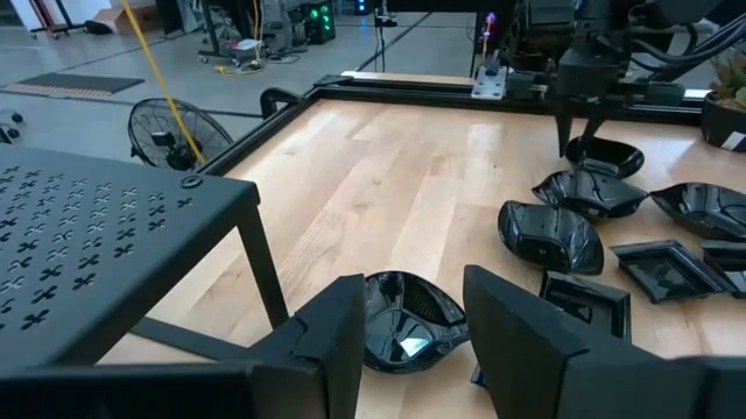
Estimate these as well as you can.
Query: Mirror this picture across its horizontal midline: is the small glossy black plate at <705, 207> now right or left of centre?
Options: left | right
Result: right
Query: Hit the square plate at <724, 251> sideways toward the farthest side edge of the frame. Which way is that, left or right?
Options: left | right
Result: left
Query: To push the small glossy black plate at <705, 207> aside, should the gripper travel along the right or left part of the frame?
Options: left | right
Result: right
